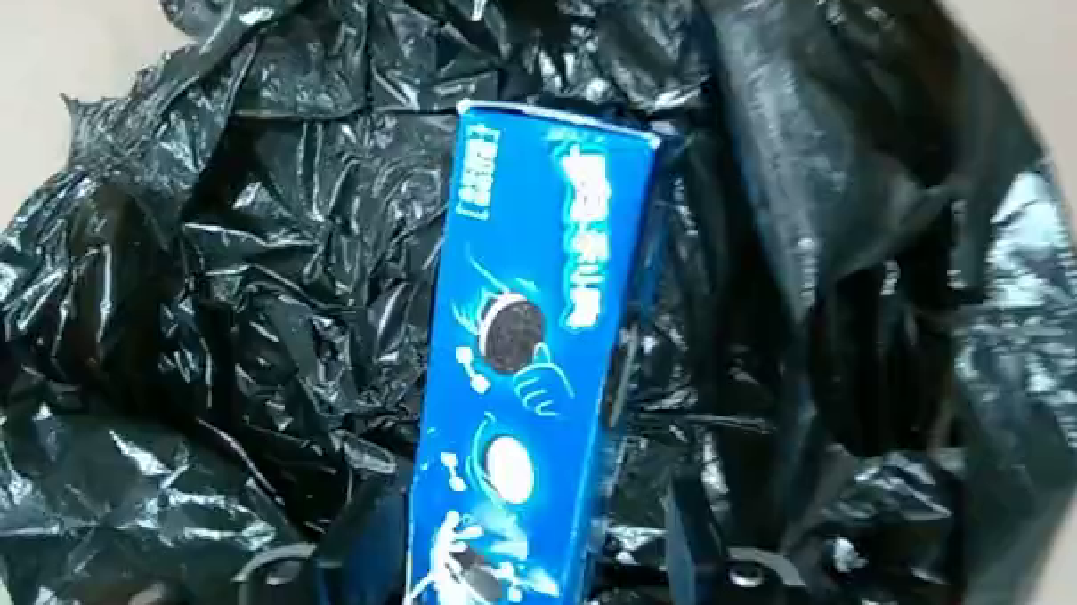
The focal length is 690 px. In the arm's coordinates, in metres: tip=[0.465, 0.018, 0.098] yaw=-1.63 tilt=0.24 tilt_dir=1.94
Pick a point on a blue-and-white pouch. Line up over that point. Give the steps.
Blue-and-white pouch: pixel (531, 376)
Where the gripper would land: (576, 429)
Gap right in the picture ≈ -0.013 m
Gap up in the picture ≈ 0.014 m
Picture right, in the arm's axes = (cos(yaw), sin(yaw)) = (cos(-1.63), sin(-1.63)) = (-0.059, -0.998)
Picture up, in the arm's axes = (-sin(yaw), cos(yaw)) = (0.998, -0.059)
Move = gap right × picture right + gap up × picture up = -0.013 × (-0.059, -0.998) + 0.014 × (0.998, -0.059) = (0.015, 0.012) m
Goal = tip + move = (0.465, 0.018) + (0.015, 0.012) = (0.480, 0.030) m
Length of the move = √(0.015² + 0.012²) = 0.019 m
Lined up already (within 0.02 m)? 0.019 < 0.02, so yes
